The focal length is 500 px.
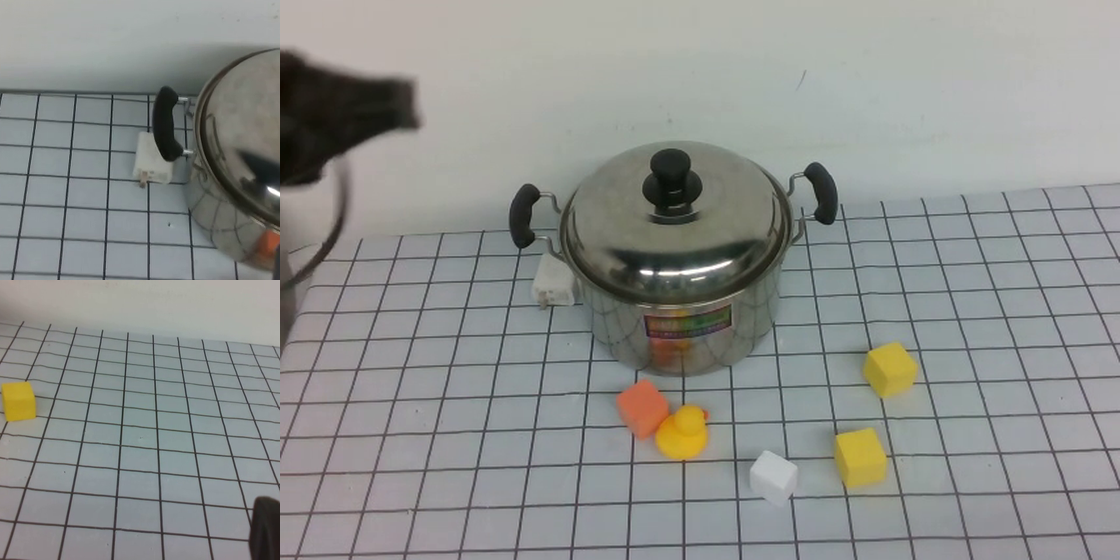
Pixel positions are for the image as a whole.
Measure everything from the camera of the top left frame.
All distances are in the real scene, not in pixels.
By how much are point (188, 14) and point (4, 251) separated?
339mm

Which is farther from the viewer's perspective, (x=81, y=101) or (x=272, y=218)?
(x=81, y=101)

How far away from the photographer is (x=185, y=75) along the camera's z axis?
0.676 m

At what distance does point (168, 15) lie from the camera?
59.2 cm

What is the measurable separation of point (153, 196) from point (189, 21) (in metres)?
0.211

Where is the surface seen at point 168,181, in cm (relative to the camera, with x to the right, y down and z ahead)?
(3.4, 5.0, 60.2)

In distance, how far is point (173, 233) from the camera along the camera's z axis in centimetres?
57.2

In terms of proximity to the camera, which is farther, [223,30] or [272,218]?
[223,30]

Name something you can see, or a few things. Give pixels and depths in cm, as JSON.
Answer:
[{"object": "pot", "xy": [222, 219], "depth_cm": 51.2}]

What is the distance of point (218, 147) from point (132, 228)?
16.0 centimetres

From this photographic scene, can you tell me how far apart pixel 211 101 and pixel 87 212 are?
195 mm

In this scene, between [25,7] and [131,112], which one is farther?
[131,112]

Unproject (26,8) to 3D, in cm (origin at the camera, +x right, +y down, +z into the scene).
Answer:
(-13.0, -15.1, 57.8)

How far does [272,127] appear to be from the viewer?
465 mm

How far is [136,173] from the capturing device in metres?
0.595

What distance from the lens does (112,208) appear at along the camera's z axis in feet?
1.909

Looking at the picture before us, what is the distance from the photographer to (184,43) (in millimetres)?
628

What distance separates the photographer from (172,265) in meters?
0.551
